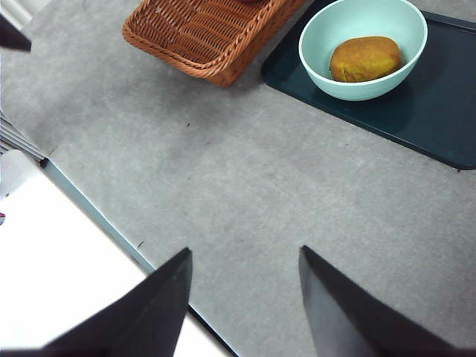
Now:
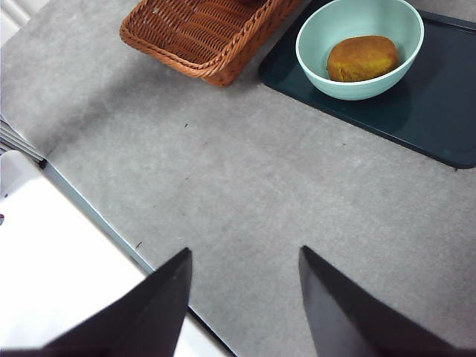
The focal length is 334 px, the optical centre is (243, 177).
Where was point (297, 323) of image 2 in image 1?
[298, 323]
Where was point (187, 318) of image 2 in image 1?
[187, 318]
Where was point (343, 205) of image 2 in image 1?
[346, 206]
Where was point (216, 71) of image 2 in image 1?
[219, 70]
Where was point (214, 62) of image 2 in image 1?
[217, 62]
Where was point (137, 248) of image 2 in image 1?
[139, 247]
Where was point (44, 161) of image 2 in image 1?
[45, 159]
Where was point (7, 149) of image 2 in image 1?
[8, 149]
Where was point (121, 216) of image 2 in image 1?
[123, 216]
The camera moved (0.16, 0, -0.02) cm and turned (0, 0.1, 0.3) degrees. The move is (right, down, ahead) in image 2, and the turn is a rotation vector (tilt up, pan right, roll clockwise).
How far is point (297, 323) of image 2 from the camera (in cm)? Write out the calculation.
In image 1: (298, 323)
Lens distortion: small
With the camera's turn undone = (298, 323) rotated by (0, -0.1, -0.3) degrees = (298, 323)
Disparity in x = 298 - 297 = 1 px, too small to triangulate
Depth by eye ~ 29.5 cm
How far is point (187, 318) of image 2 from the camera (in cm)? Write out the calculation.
In image 1: (187, 318)
Lens distortion: small
With the camera's turn undone = (187, 318) rotated by (0, -0.1, -0.3) degrees = (187, 318)
Disparity in x = 187 - 187 = 0 px, too small to triangulate
Depth by eye ~ 32.5 cm
